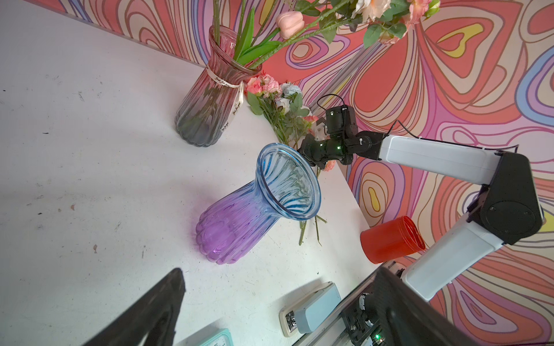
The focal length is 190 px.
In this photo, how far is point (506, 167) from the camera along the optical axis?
1.002 feet

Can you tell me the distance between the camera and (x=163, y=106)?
17.49 inches

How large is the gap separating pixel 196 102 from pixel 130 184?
0.178 metres

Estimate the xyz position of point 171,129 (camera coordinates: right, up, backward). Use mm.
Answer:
(-238, 84, -428)

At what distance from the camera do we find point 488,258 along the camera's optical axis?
57.1 cm

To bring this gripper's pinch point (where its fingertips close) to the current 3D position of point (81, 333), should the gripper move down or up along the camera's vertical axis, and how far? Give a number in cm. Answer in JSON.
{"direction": "down", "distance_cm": 12.6}

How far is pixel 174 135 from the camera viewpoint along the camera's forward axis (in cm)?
42.3

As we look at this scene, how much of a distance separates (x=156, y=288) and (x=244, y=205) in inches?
7.32

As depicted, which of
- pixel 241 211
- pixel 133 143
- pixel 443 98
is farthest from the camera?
pixel 443 98

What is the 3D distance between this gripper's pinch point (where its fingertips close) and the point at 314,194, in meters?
0.177

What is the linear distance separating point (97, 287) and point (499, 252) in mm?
922

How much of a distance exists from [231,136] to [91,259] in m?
0.358

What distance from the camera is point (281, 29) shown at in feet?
1.006

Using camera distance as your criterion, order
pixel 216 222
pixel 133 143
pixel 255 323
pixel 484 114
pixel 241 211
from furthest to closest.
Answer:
1. pixel 484 114
2. pixel 133 143
3. pixel 255 323
4. pixel 216 222
5. pixel 241 211

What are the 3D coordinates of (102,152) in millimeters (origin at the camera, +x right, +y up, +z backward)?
(-296, 27, -324)

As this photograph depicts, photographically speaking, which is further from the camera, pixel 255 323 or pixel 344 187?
pixel 344 187

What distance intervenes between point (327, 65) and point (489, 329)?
3.253ft

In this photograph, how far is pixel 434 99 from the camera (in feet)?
2.165

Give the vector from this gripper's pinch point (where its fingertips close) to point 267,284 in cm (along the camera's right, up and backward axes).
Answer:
(-2.2, -16.4, -29.5)

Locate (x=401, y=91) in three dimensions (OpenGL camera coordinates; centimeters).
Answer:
(46.2, 27.9, -73.3)

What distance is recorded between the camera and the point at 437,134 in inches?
25.71

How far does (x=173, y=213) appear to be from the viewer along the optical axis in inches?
13.59

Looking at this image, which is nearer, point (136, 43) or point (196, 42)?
point (136, 43)

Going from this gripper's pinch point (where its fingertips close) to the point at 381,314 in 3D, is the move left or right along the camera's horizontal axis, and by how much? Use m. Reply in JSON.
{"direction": "right", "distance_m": 0.046}

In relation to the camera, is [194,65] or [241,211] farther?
[194,65]

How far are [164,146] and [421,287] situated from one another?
1.960 feet

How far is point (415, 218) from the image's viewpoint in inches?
27.31
